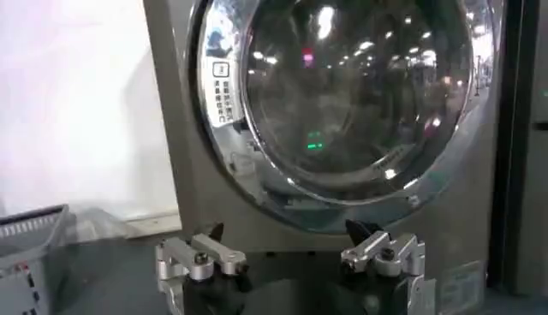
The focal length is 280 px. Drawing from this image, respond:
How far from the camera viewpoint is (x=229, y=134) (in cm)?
48.3

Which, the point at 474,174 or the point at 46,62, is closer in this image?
the point at 474,174

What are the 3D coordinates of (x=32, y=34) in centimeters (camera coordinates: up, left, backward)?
(49.8, 95.5, -110.7)

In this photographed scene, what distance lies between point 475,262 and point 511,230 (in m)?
0.128

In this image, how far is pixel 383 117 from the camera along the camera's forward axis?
60.4cm

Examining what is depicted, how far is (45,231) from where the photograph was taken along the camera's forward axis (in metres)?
1.052

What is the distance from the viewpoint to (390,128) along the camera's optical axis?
60.3cm

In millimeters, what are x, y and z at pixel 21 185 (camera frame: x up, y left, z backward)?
(-104, 1085, -1203)

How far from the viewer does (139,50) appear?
1192 mm

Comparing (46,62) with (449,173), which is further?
(46,62)

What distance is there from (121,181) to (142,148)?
179 millimetres

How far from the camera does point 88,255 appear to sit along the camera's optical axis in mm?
1173

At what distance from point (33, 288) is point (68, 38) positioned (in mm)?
932

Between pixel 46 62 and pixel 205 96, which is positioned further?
pixel 46 62

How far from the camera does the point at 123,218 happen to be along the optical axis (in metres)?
1.308

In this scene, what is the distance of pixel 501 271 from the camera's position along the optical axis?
72.4 cm

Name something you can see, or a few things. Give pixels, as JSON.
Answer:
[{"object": "door", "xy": [343, 94]}]

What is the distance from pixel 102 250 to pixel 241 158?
105.8 cm
